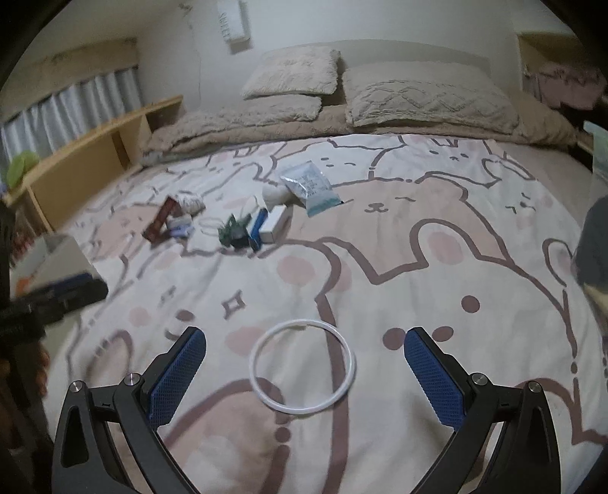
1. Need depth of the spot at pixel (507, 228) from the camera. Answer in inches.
roughly 9.3 inches
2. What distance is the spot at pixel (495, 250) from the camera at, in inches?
roughly 8.4 inches
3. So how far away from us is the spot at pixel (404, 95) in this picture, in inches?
roughly 22.5 inches
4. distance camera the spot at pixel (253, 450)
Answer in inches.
roughly 4.7 inches
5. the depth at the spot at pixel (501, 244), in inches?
roughly 8.6 inches
